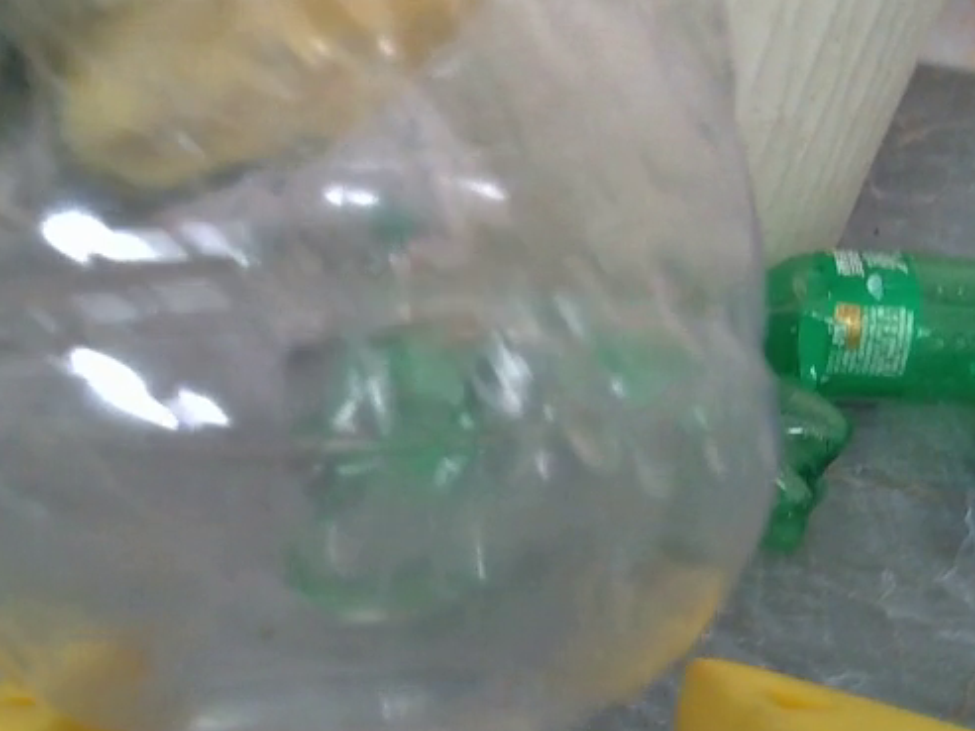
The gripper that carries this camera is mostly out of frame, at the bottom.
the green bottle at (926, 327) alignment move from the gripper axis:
19.3cm right and 2.7cm down.
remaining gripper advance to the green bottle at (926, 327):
20.1cm.
